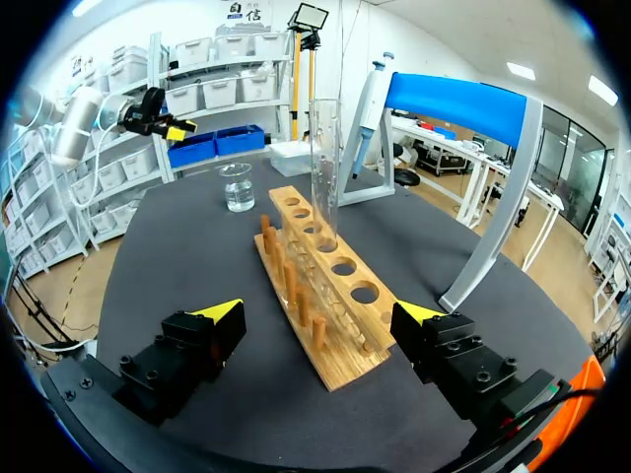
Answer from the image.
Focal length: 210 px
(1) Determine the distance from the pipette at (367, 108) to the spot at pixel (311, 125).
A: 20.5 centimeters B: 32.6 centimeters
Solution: A
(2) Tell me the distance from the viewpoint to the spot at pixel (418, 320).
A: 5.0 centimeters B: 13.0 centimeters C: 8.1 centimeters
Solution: C
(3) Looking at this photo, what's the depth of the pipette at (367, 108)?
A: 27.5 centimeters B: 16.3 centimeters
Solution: A
